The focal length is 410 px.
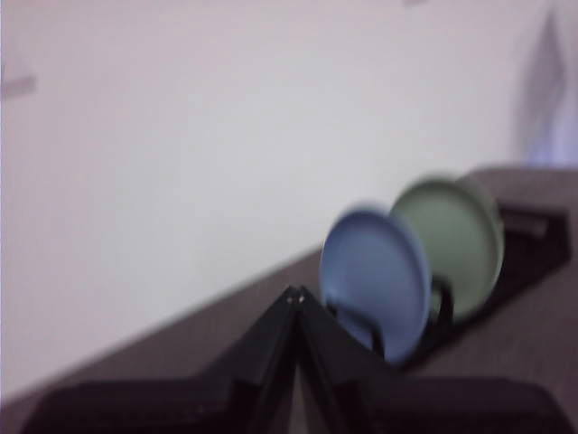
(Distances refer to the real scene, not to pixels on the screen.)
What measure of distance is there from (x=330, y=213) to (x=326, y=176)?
0.085m

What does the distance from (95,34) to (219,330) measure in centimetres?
50.7

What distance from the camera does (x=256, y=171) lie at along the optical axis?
80.3 cm

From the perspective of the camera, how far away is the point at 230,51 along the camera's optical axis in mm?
733

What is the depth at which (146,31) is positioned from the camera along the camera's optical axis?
660mm

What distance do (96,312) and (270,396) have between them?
717 mm

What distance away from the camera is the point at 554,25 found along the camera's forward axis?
1.189m

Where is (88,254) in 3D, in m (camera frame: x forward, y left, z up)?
(0.681, 0.342, -0.061)

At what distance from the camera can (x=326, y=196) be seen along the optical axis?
901 millimetres

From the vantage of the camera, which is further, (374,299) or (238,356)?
(374,299)

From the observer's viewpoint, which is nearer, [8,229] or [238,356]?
[238,356]

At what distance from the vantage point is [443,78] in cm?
100.4

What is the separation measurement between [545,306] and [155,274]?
613 mm

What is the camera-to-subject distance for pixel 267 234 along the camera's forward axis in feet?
2.773

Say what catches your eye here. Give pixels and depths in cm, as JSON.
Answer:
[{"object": "rack", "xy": [532, 250], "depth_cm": 58.7}]

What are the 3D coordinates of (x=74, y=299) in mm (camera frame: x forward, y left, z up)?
(683, 367, -136)

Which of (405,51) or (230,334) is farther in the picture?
(405,51)

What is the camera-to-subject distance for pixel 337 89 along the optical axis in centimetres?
85.8
